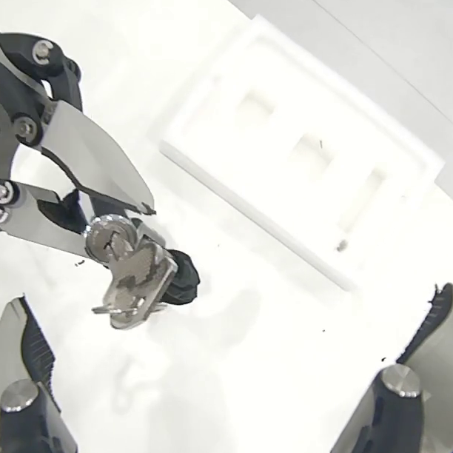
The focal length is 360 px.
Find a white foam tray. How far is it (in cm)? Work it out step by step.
Location: (283, 138)
Edges: (202, 77), (400, 226)
Size in pixels = sqrt((400 - 202)**2 + (226 - 77)**2) = 248 px
Actual size ~ 30.3 cm
Distance = focal length * actual size / size in pixels = 360 * 30.3 / 248 = 44.0 cm
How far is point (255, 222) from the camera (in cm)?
45.3
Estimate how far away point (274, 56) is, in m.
0.430
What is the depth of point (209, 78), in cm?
41.7
